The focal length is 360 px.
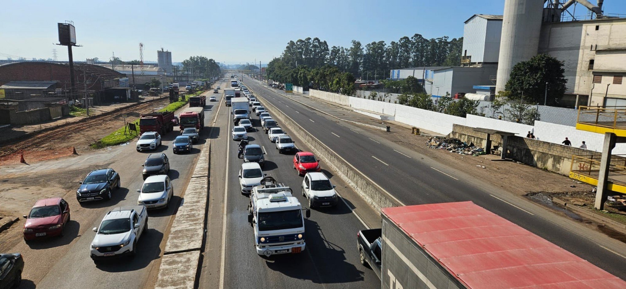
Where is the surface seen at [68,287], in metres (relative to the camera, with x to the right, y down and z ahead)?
(-8.23, 4.81, 12.02)

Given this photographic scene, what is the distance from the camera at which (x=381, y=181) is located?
939 inches

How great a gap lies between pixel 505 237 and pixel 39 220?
18.1 m

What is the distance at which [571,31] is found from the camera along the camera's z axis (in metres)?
60.6

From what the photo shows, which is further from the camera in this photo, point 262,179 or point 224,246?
point 262,179

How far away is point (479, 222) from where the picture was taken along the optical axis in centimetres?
898

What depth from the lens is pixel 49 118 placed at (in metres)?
54.7

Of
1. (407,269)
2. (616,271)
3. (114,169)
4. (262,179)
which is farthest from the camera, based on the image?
(114,169)

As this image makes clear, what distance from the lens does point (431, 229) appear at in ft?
28.0

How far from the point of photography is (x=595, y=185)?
1986 cm

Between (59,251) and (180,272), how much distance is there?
20.7ft

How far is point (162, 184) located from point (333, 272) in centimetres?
1158

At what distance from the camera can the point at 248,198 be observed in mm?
21000

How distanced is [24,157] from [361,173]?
31.2 meters

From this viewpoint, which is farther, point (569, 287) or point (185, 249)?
point (185, 249)

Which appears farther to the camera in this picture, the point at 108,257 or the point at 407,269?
the point at 108,257

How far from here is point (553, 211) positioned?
19.7m

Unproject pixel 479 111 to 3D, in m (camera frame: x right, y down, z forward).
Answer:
(20.91, -4.18, 44.81)

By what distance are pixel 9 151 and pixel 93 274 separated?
3199 cm

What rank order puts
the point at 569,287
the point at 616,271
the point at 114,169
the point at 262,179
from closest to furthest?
the point at 569,287, the point at 616,271, the point at 262,179, the point at 114,169

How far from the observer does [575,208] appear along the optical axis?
1988 centimetres

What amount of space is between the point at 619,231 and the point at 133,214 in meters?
22.3

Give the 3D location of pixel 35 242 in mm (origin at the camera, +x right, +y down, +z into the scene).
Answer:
(-12233, 4308, 15727)
